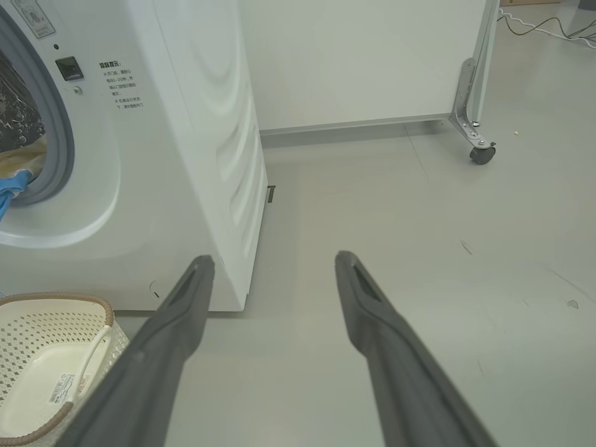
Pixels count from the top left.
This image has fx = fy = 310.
From the look of it, the spot at pixel 217,87 is 46.2cm from the camera.
The estimated distance from the spot at pixel 217,87 to the spot at pixel 421,326 is 52.4cm.
In this image, the depth of the spot at pixel 232,284 is roughly 51.4cm.
In the depth comparison of the spot at pixel 127,288 and the spot at pixel 495,239, the closer one is the spot at pixel 127,288.
Looking through the camera, the spot at pixel 421,326 is about 55.7cm away.
From where the picture was taken, the spot at pixel 108,350 is about 43.6cm away.
Straight-line distance, the spot at pixel 495,239 to the spot at pixel 353,419: 48.0cm.
Looking through the camera, the spot at pixel 353,419 is about 46.0cm away.
